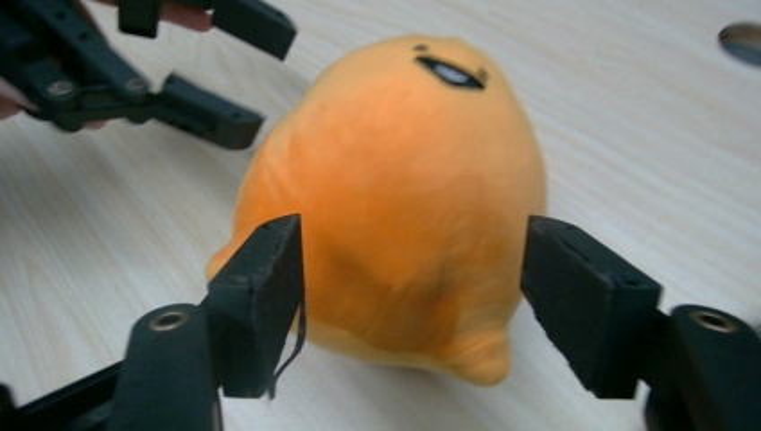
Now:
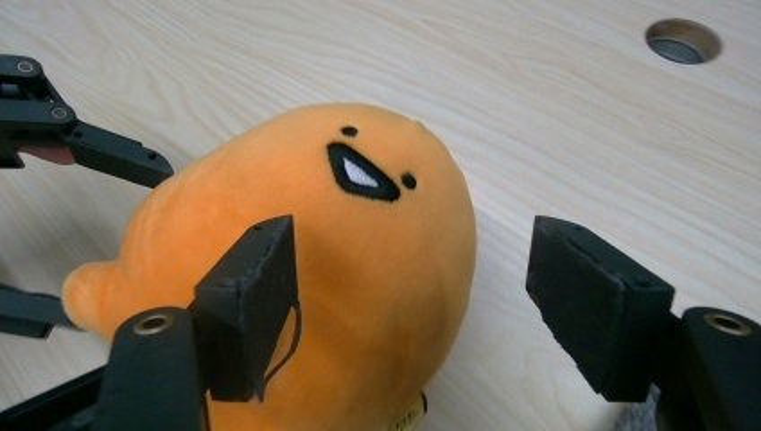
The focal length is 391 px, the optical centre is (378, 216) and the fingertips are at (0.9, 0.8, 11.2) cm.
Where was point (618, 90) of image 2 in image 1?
[688, 92]
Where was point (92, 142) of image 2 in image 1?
[190, 99]
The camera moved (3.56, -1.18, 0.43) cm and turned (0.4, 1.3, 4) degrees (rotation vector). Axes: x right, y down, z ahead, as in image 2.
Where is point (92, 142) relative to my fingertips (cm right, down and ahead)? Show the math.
Match in image 1: (190, 99)
Lens distortion: small
With the camera's turn undone = (190, 99) rotated by (-0.4, -1.3, -4) degrees = (172, 114)
Disparity in x = 172 - 92 = 80 px
Pixels from centre = 172 - 378 = -206 px
Depth = (focal length * move right - pixels from centre * move ahead) / disparity = (391 * 3.56 - (-206) * 0.43) / 80 = (1391.96 - (-88.58)) / 80 = 1480.54 / 80 = 18.5 cm
Right of the camera ≈ -13.7 cm
Down from the camera ≈ -3.5 cm
From the fingertips = (right, down, depth) - fingertips = (-13.7, -3.5, 18.5) - (0.9, 0.8, 11.2) = (-14.6, -4.3, 7.3) cm
Is that point where the fingertips would close? no
